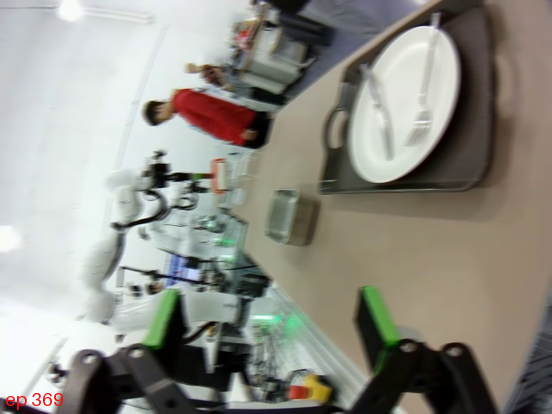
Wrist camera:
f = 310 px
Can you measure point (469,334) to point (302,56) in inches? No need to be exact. Roughly 170 inches.
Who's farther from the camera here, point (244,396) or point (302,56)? Farther: point (302,56)
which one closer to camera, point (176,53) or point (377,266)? Closer: point (377,266)
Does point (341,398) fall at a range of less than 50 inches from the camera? Yep
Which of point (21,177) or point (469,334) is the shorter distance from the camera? Point (469,334), I think.
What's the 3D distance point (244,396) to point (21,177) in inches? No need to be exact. Best guess: 200 inches.
